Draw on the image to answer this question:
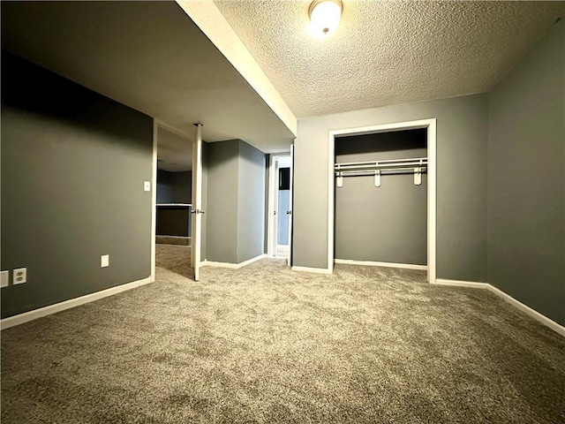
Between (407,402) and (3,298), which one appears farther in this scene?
(3,298)

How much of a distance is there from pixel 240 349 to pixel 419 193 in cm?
338

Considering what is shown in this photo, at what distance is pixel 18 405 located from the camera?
0.89m

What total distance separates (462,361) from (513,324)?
0.85m

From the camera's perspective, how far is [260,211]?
4094 mm

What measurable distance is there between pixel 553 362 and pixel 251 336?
1772mm

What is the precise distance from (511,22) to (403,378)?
2497 mm

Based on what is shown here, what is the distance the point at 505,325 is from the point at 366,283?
119cm

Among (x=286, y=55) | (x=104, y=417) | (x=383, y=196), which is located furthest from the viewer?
(x=383, y=196)

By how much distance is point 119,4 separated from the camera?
1123 millimetres

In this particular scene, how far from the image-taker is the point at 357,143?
3.71m

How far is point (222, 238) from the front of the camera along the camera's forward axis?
3.46 metres

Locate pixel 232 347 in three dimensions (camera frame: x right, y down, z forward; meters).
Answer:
(-0.31, 0.84, 1.30)

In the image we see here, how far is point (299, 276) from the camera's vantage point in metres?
2.86

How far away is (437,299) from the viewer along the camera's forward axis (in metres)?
2.10

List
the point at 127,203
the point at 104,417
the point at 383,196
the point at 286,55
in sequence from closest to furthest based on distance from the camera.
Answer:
the point at 104,417
the point at 286,55
the point at 127,203
the point at 383,196

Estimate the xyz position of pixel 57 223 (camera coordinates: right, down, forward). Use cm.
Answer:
(-192, 9, 179)

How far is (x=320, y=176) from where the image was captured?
3.06m

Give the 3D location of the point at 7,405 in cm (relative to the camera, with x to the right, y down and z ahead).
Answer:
(-117, 82, 89)

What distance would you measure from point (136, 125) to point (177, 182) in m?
5.12

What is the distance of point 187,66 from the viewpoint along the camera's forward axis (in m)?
1.60

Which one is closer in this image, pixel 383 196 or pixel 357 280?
pixel 357 280

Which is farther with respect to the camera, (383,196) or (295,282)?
(383,196)
